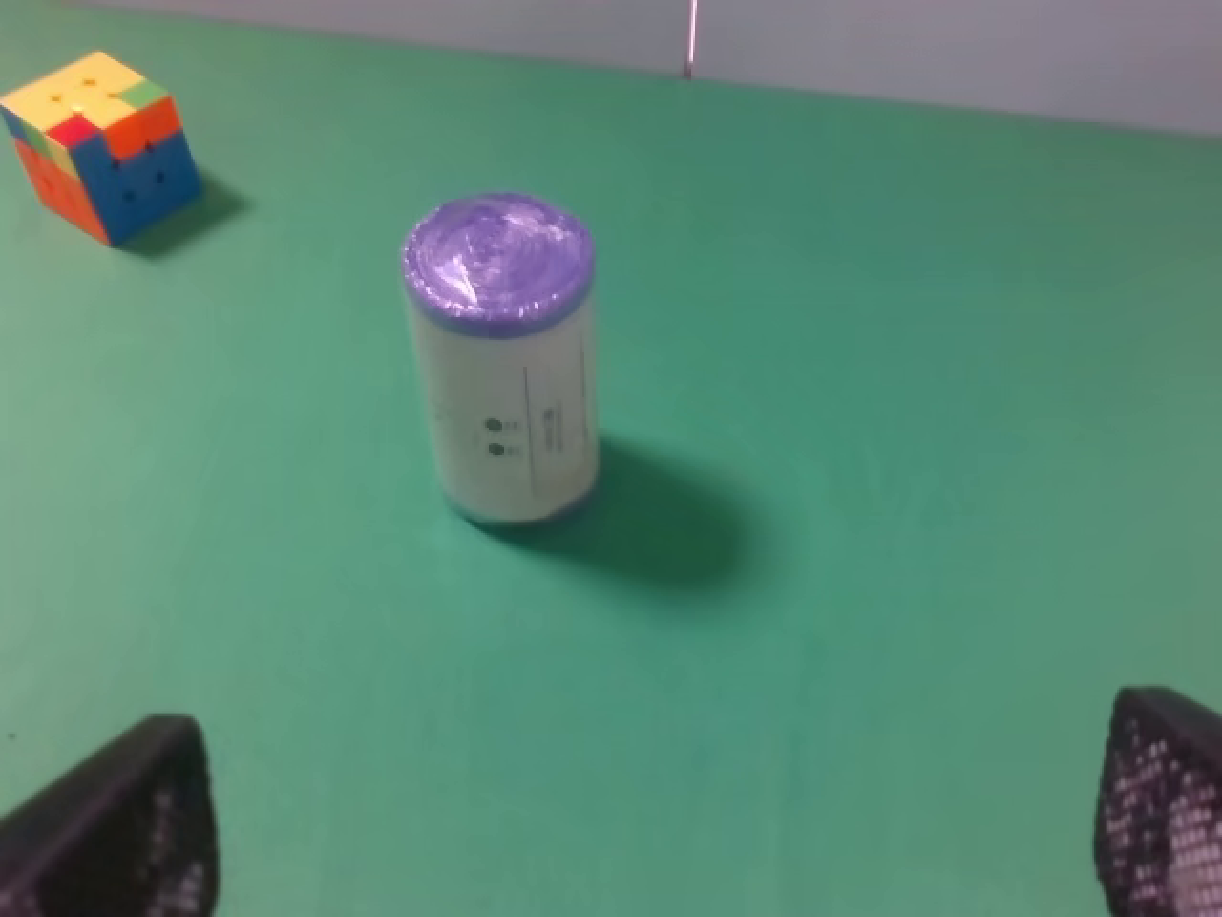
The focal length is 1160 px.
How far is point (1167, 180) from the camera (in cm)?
61.0
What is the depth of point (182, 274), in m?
0.545
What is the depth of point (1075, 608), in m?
0.432
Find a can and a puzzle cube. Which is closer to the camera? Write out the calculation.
Can: pixel (501, 365), depth ~ 37.3 cm
Puzzle cube: pixel (105, 144), depth ~ 52.3 cm
Compare the depths: 37.3 < 52.3
Closer to the camera: can
